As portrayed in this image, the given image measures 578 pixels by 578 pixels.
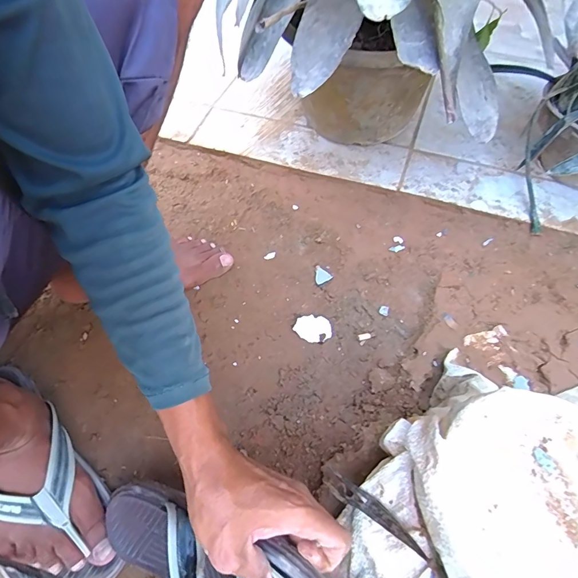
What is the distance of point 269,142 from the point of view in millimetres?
702

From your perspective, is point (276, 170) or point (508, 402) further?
point (276, 170)

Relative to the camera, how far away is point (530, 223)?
589 mm

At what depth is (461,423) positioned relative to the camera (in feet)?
0.965

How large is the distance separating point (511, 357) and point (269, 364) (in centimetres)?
32.6

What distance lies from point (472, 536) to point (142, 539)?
12.01 inches

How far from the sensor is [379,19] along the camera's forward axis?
0.303 m

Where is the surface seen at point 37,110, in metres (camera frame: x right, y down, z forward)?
(-0.157, -0.112, 0.239)

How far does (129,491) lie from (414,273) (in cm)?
46.4

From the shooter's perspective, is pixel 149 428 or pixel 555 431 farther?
pixel 149 428

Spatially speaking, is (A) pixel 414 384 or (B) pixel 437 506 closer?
(B) pixel 437 506

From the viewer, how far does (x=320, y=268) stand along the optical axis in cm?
60.3

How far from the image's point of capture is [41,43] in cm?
22.5

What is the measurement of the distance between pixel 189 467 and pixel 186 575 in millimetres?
86

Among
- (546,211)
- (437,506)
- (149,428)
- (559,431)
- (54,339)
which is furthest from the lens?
(546,211)

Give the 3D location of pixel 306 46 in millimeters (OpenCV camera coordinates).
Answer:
(19, -265, 418)

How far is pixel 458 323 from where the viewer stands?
537 millimetres

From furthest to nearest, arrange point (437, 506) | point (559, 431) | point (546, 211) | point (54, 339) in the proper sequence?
point (546, 211) → point (54, 339) → point (559, 431) → point (437, 506)

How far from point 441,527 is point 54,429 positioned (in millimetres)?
395

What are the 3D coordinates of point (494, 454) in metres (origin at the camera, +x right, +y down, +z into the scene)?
(0.157, 0.126, 0.292)

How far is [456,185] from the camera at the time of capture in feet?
2.074

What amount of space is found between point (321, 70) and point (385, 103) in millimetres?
221

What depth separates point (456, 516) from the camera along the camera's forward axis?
264 mm
